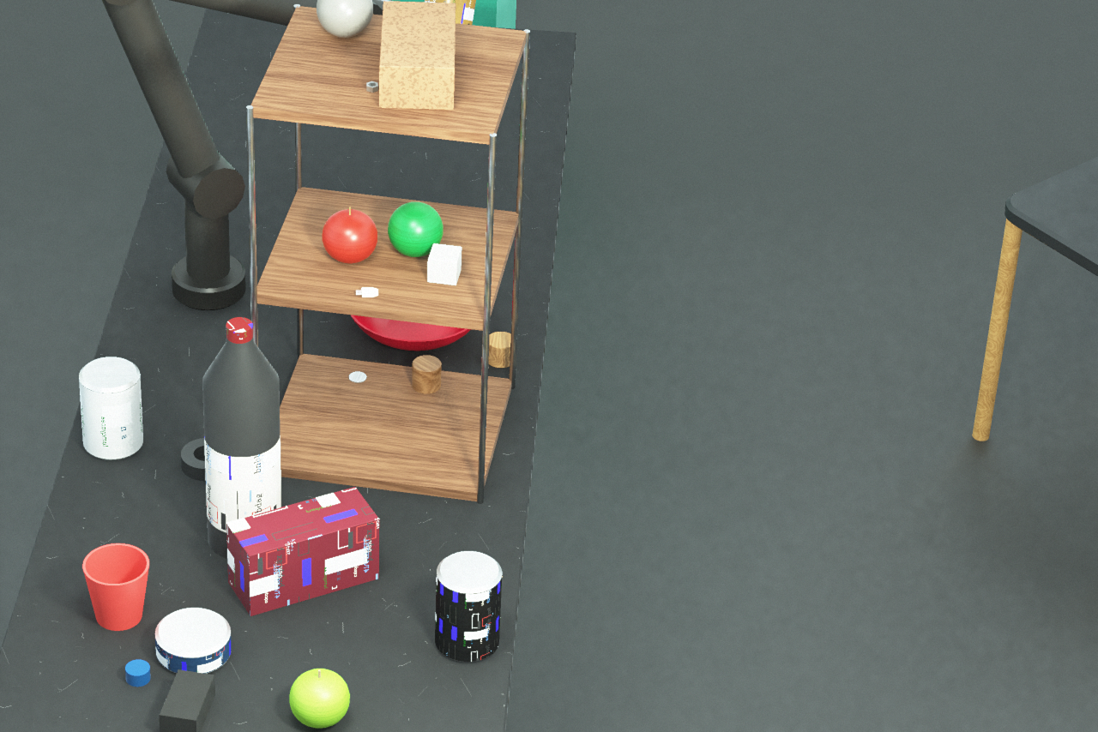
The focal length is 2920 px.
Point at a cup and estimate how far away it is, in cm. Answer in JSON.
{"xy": [117, 585], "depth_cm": 329.2}
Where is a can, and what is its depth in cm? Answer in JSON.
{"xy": [467, 606], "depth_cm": 327.1}
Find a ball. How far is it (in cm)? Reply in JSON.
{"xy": [415, 229], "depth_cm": 347.0}
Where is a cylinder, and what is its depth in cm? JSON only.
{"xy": [499, 349], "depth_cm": 377.8}
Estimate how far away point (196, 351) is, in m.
3.80
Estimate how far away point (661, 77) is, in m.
5.81
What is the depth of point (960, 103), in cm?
577.2
